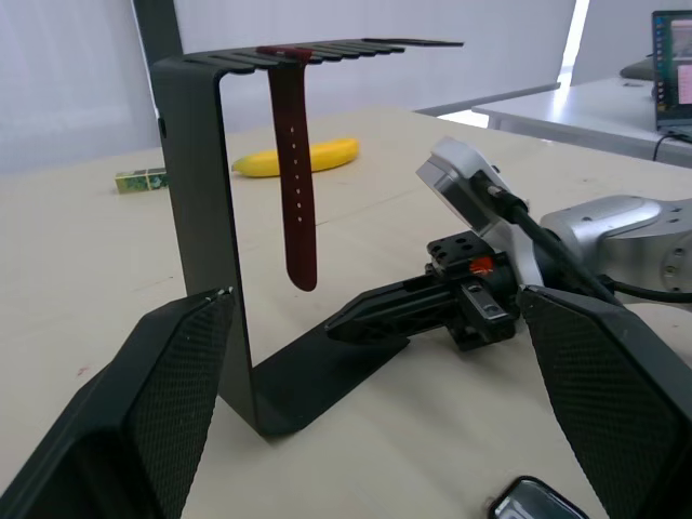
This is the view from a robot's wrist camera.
### Give me the depth of the hanging strap at column 294, row 174.
(1) 0.321 m
(2) 0.191 m
(3) 0.540 m
(2) 0.191 m

### Give me the depth of the point at column 288, row 230.
(1) 0.207 m
(2) 0.435 m
(1) 0.207 m

### Give me the depth of the point at column 506, row 278.
(1) 1.095 m
(2) 0.235 m
(3) 0.508 m
(4) 2.362 m
(2) 0.235 m

### Give me the depth of the point at column 112, row 54.
(1) 2.357 m
(2) 0.735 m
(3) 4.220 m
(4) 1.316 m
(2) 0.735 m

